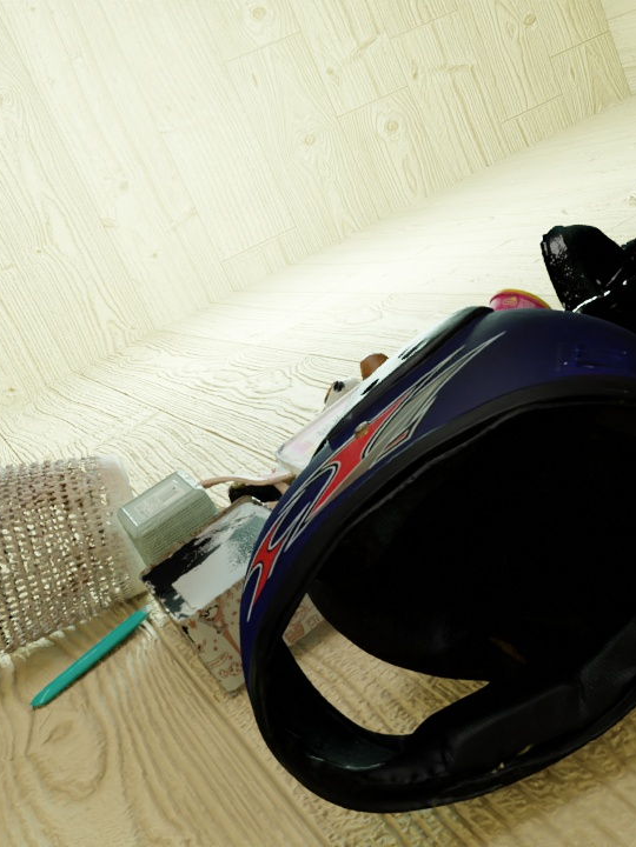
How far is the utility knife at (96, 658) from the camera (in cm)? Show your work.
Edge pixels: (32, 708), (149, 610)
Real size across the view ≈ 14.6 cm
Size in the image = √((149 − 32)² + (708 − 610)²) = 153 px
Focal length ≈ 1080 px
Distance from the camera = focal length × real size / size in the image = 1080 × 14.6 / 153 = 103.1 cm
